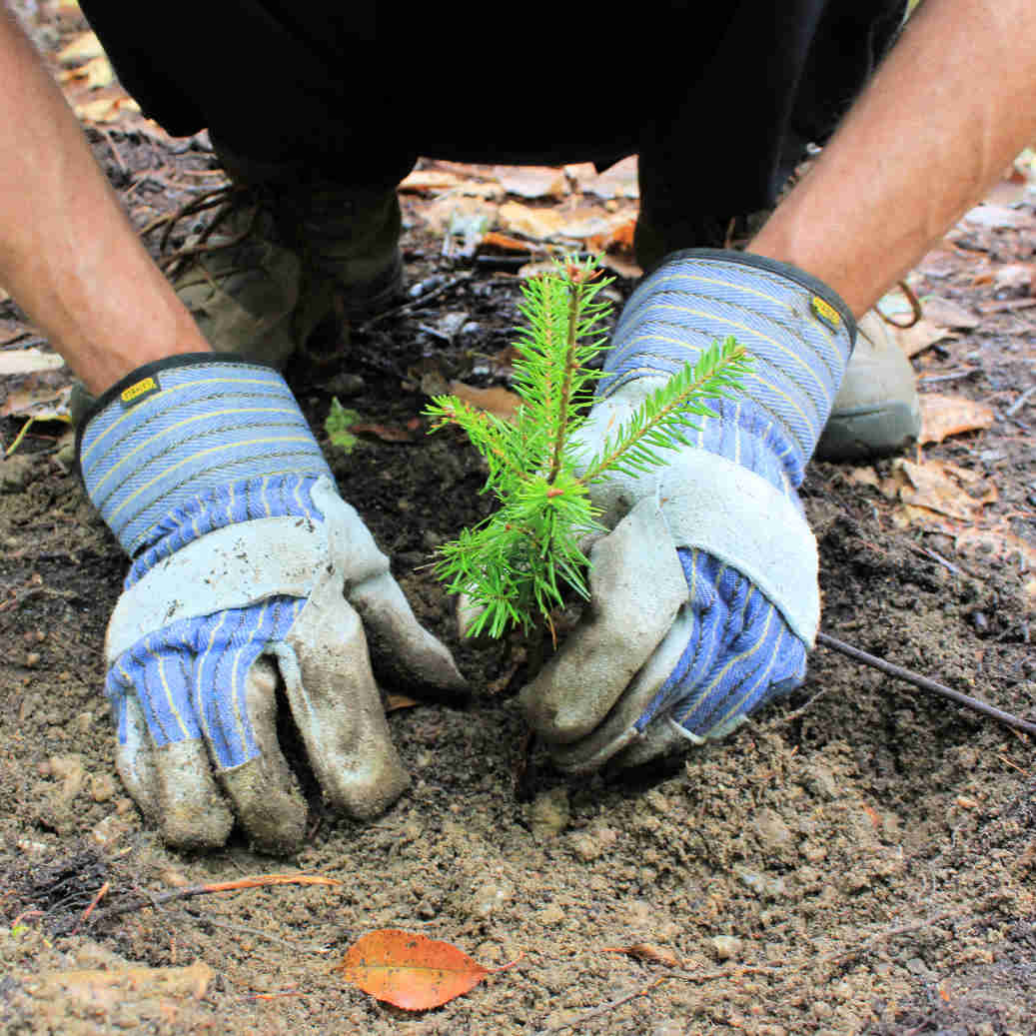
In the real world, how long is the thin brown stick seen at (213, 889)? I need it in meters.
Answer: around 0.098 m
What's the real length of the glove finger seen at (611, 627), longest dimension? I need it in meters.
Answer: around 0.103 m
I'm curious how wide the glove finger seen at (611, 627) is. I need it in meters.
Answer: around 0.032 m
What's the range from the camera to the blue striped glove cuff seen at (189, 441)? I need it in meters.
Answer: around 0.643 m
